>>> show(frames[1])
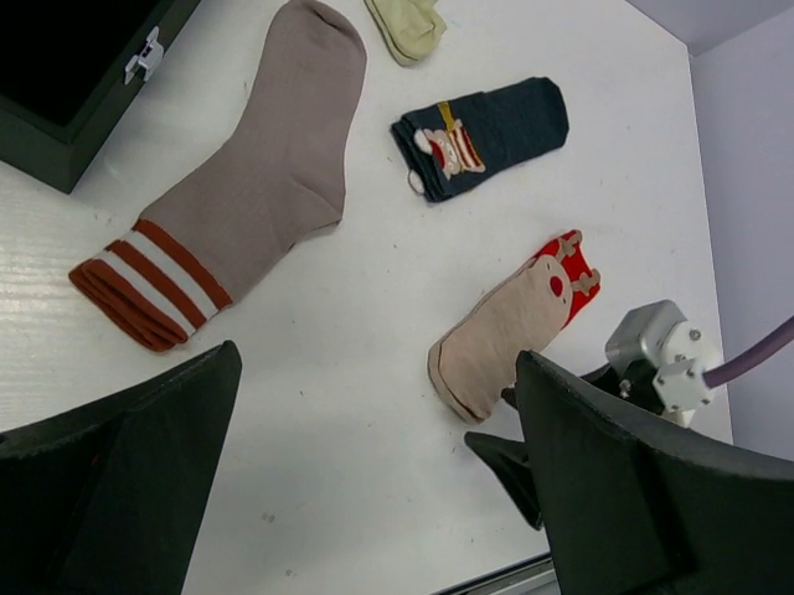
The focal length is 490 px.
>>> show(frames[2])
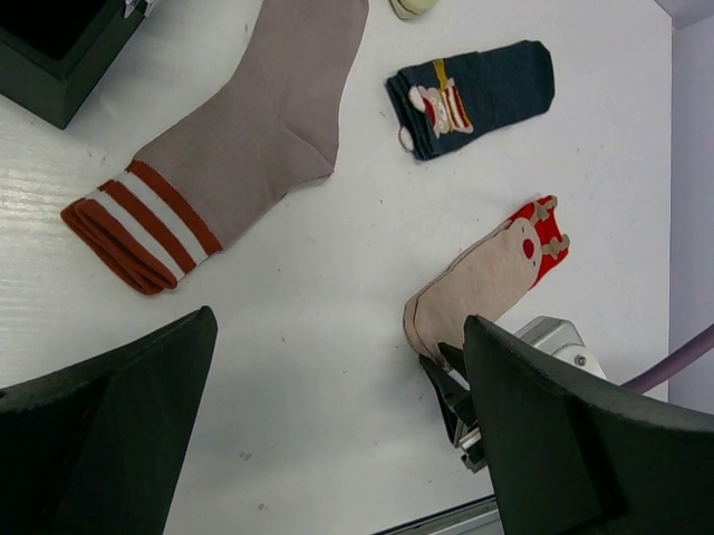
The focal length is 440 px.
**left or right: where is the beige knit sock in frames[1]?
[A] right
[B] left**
[B]

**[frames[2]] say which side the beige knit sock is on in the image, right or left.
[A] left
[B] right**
[B]

